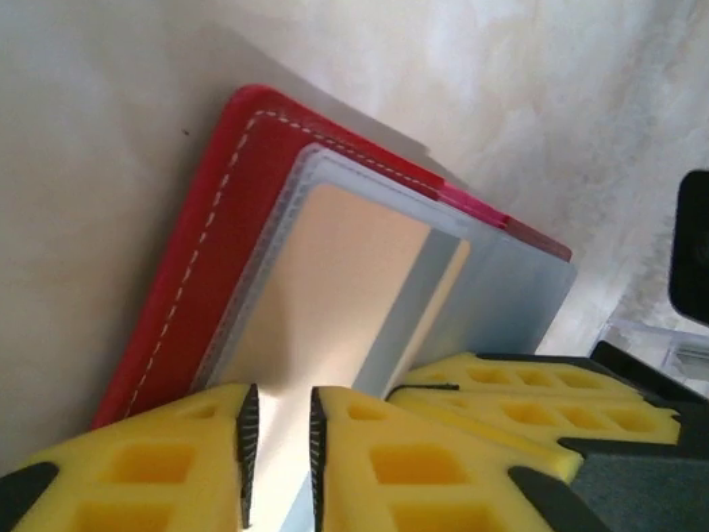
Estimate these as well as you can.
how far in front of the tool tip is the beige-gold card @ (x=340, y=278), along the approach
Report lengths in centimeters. 1.6 cm
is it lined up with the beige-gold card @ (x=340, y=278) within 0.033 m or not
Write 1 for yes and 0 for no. 1
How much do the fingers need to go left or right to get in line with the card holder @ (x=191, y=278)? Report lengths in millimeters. Left: 14 mm
